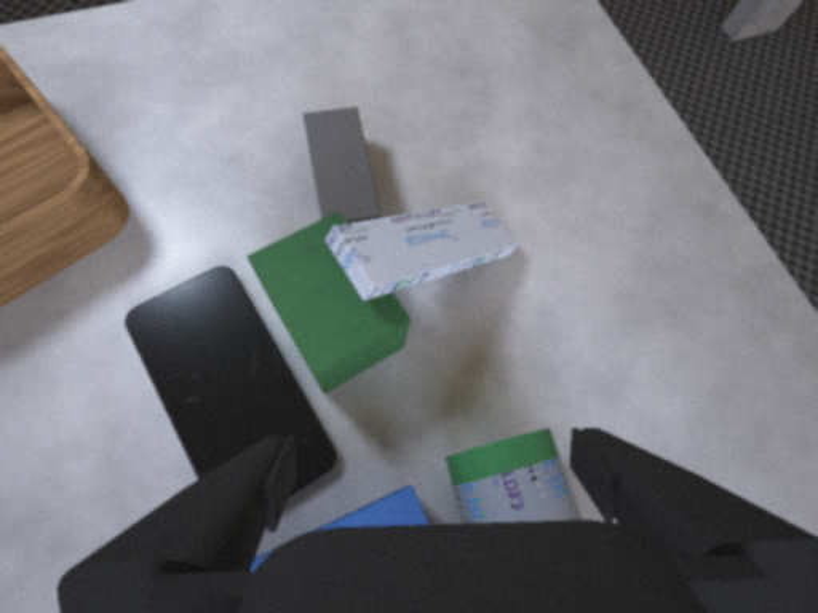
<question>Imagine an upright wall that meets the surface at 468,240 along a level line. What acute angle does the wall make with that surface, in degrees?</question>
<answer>61 degrees</answer>
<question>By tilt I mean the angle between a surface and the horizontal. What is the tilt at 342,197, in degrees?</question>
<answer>0 degrees</answer>
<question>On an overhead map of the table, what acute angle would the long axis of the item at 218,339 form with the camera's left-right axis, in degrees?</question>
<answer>57 degrees</answer>
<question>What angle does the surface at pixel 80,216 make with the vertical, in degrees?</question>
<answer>0 degrees</answer>
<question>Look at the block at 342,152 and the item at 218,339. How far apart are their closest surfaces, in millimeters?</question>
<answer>61 mm</answer>
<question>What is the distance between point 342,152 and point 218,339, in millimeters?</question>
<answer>147 mm</answer>
